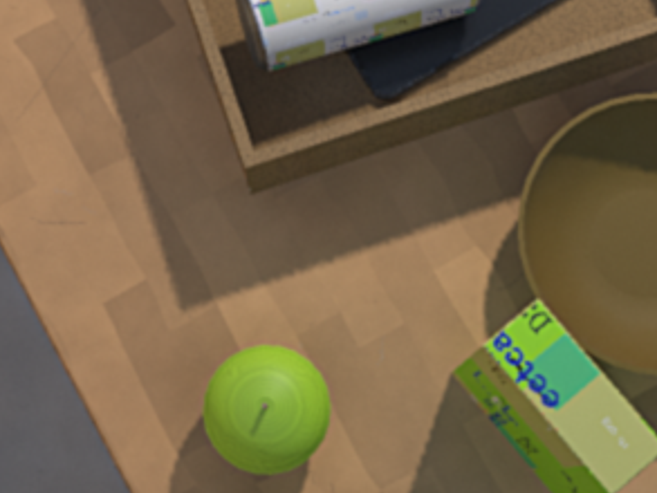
1. Is point <366, 88> more than 60 cm from where the picture was taken?
(A) Yes
(B) No
A
2. The box @ <559, 408> — depth?
(A) 69.2 cm
(B) 107.7 cm
A
3. ok so point <272, 236> and point <572, 429>, which one is further away from the camera in this shot
(A) point <572, 429>
(B) point <272, 236>
B
